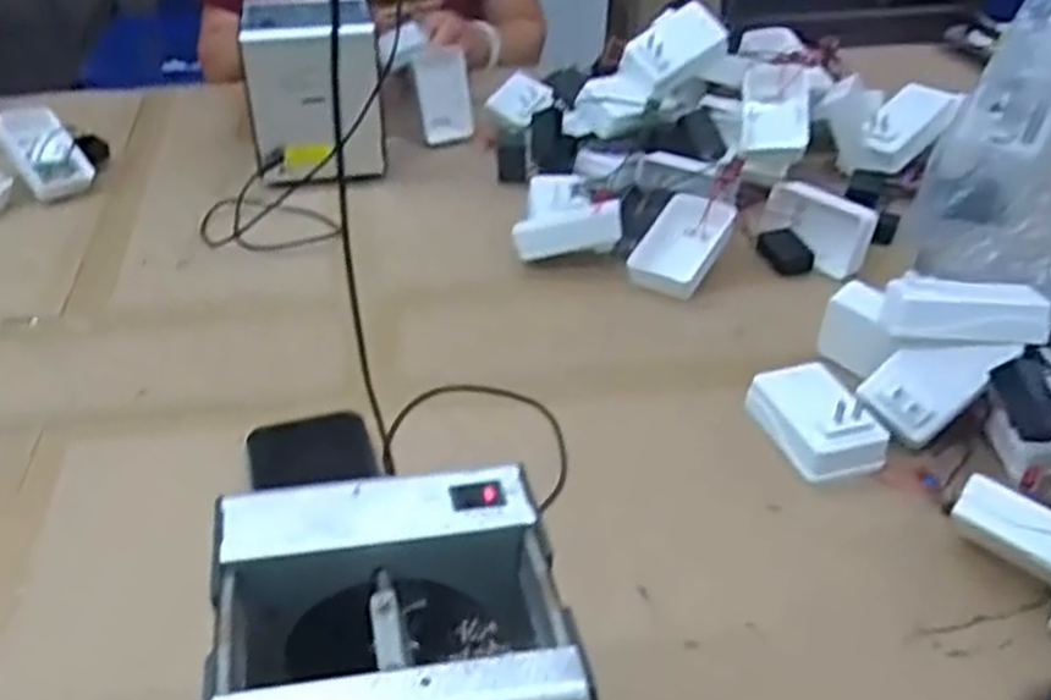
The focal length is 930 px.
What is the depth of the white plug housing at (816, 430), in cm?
60.0
